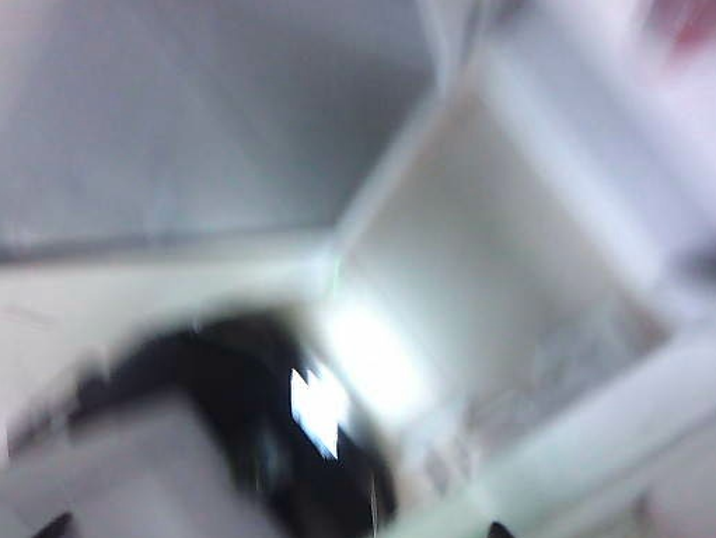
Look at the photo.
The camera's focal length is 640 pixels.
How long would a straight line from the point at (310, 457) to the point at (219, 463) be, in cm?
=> 15.5 cm
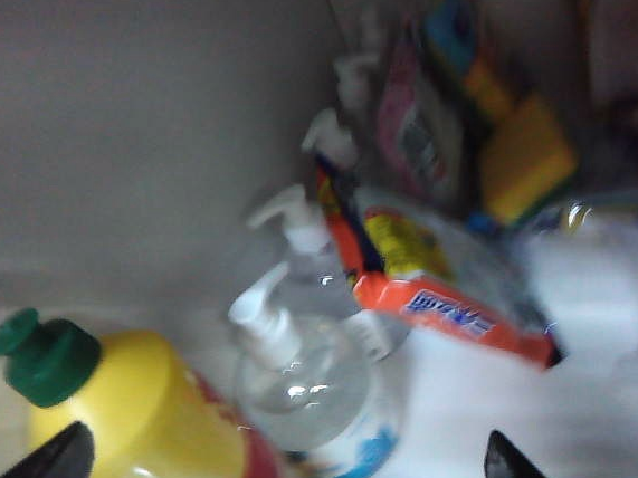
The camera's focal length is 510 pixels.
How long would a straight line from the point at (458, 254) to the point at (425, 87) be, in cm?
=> 18.3 cm
